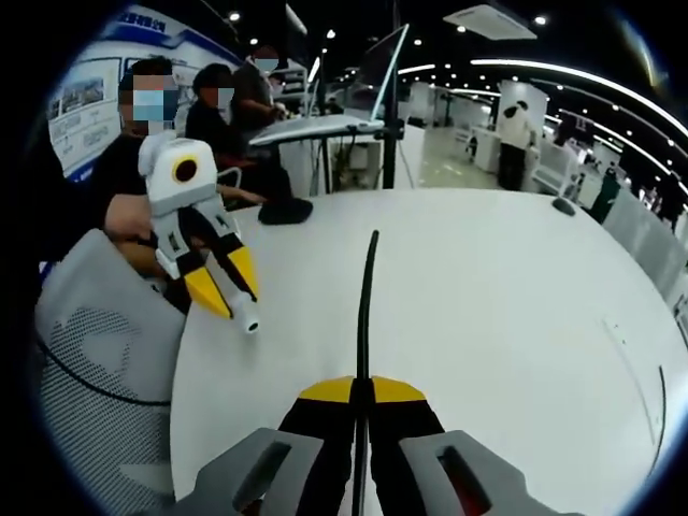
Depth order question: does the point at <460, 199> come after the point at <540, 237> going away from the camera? Yep.
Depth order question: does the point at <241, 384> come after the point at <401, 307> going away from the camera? Nope.
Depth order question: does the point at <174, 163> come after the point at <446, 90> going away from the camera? Nope.
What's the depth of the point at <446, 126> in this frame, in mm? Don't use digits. Four thousand three hundred sixty millimetres.
